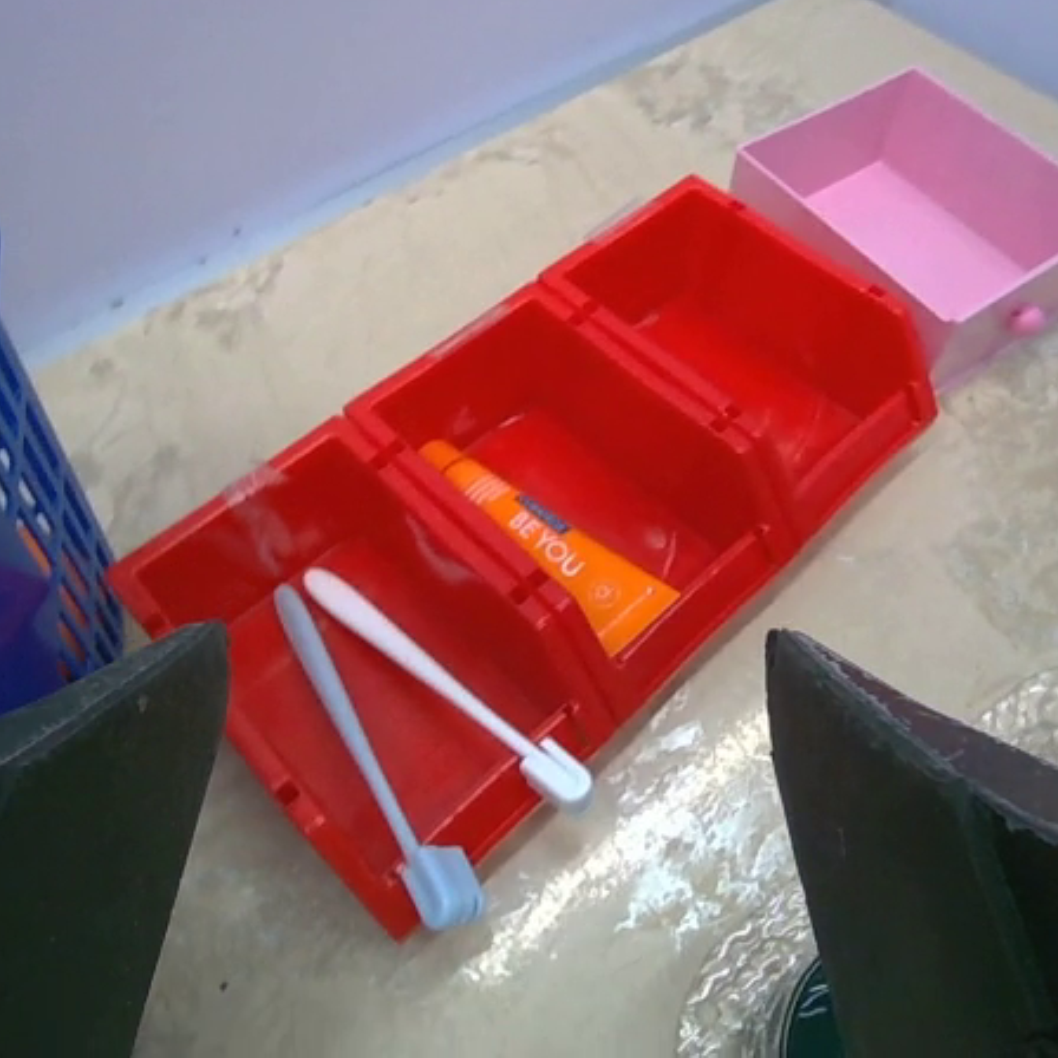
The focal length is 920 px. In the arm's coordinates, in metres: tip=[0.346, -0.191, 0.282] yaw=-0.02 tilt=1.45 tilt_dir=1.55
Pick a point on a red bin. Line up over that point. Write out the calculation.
Red bin: pixel (719, 303)
Going straight down, the gripper lands at: (533, 943)
Gap right in the image ≈ 0.109 m
Gap up in the image ≈ 0.334 m
Image right, in the arm's axes = (cos(yaw), sin(yaw)) = (cos(-0.02), sin(-0.02)) = (1.000, -0.020)
Image up, in the arm's axes = (-sin(yaw), cos(yaw)) = (0.020, 1.000)
Move = gap right · image right + gap up · image up = 0.109 · (1.000, -0.020) + 0.334 · (0.020, 1.000) = (0.116, 0.332) m
Goal = tip + move = (0.346, -0.191) + (0.116, 0.332) = (0.462, 0.141) m
Length of the move = √(0.116² + 0.332²) = 0.352 m
Lined up to begin with (within 0.02 m)? 0.352 ≥ 0.02, so no
